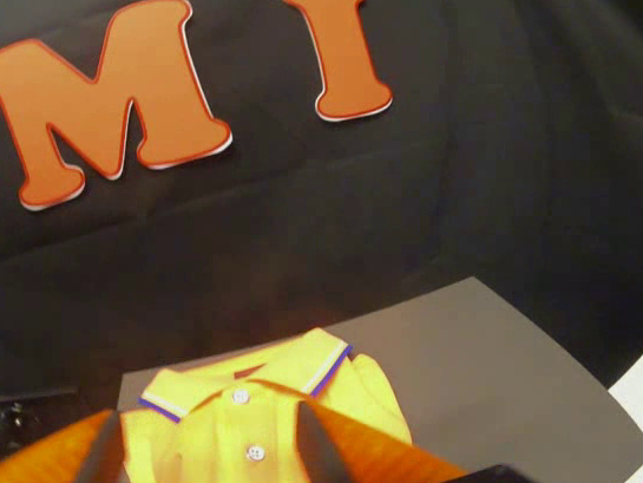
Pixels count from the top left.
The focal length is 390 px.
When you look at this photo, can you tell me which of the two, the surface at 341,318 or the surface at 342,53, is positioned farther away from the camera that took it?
surface at 341,318

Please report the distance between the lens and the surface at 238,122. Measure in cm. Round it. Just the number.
61

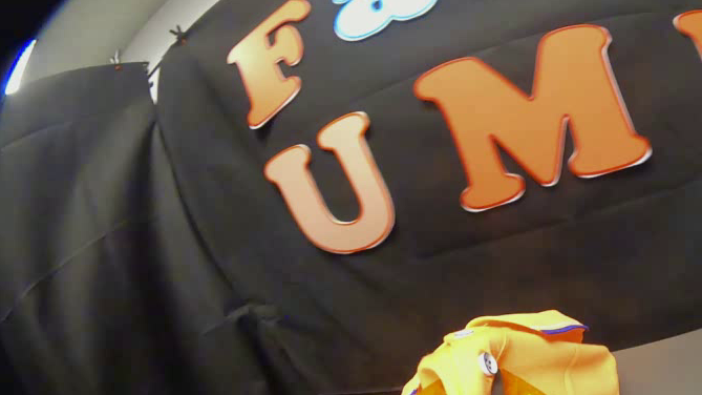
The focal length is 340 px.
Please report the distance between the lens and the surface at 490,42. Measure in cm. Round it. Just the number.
57

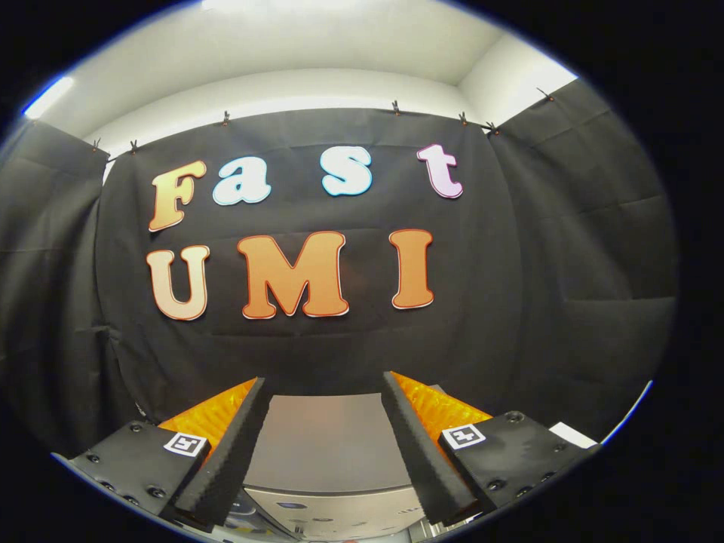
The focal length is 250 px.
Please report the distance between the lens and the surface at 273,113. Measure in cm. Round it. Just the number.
92

